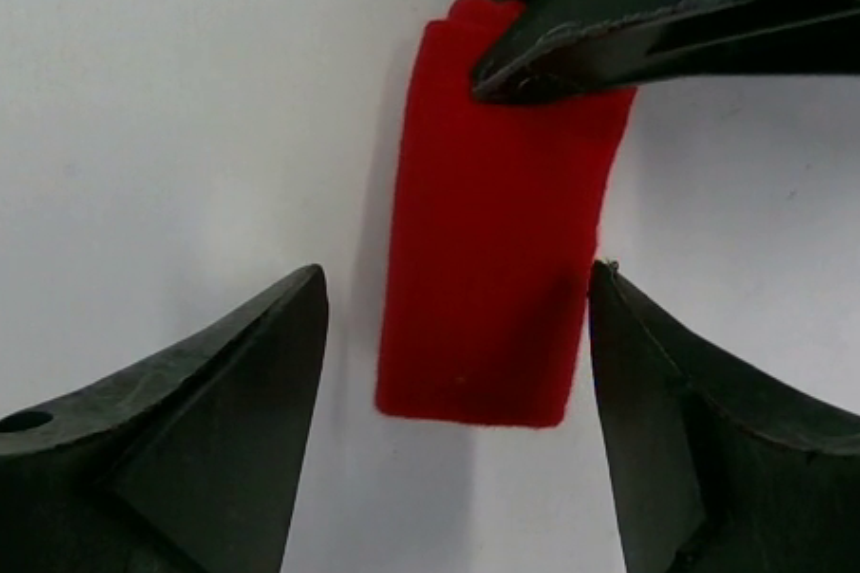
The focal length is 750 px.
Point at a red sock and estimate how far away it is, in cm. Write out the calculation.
Location: (500, 184)
Endpoints: (395, 196), (594, 239)
Size in the image = √((594 − 395)² + (239 − 196)²) = 204 px
Actual size ≈ 4.5 cm
Distance = focal length × actual size / size in the image = 750 × 4.5 / 204 = 16.5 cm
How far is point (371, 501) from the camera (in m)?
0.194
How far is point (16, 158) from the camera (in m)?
0.153
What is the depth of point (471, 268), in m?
0.160
